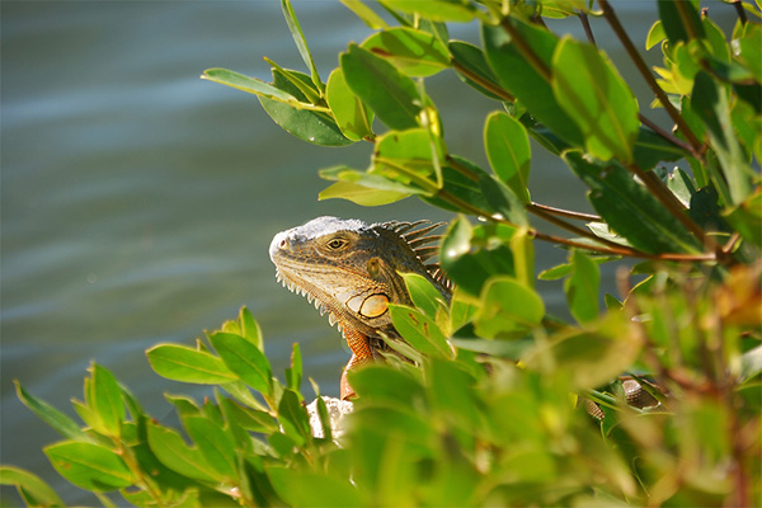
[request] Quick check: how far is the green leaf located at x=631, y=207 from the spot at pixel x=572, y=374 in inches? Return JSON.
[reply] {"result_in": 6}
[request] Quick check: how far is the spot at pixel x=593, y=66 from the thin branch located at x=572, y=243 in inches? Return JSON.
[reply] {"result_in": 4}
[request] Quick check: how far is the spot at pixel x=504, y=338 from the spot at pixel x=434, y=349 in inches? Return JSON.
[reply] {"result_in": 4}
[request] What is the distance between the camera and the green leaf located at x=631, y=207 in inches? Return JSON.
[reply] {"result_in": 30}
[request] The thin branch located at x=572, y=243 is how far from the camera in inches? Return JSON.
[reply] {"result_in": 30}
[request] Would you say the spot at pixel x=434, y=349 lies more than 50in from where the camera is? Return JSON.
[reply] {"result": false}
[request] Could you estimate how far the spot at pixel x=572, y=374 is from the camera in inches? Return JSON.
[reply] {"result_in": 26}
